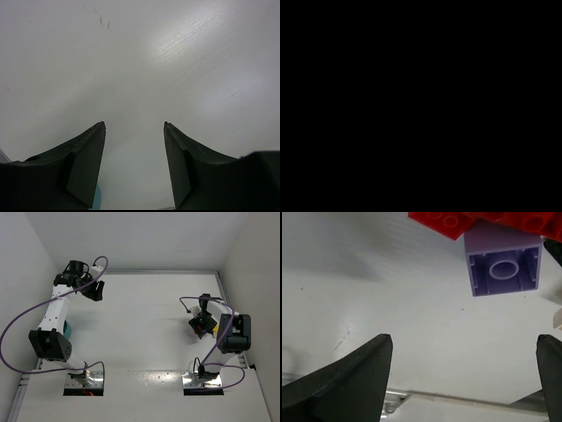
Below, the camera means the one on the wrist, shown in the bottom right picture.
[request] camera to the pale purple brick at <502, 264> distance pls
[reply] 0.137 m
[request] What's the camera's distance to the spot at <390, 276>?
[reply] 0.175 m
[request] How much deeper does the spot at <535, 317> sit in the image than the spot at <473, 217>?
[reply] 0.086 m
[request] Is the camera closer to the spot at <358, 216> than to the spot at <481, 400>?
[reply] Yes
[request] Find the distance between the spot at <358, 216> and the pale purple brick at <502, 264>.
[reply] 0.066 m
